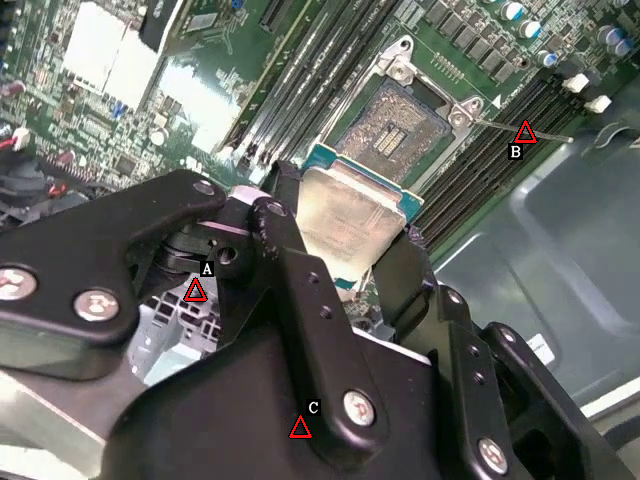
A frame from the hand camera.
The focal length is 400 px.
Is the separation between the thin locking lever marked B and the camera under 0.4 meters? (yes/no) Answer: Yes.
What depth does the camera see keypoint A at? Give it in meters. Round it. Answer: 0.34 meters.
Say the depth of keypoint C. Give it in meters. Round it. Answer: 0.06 meters.
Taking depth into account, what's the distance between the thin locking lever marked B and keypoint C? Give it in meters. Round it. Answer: 0.24 meters.
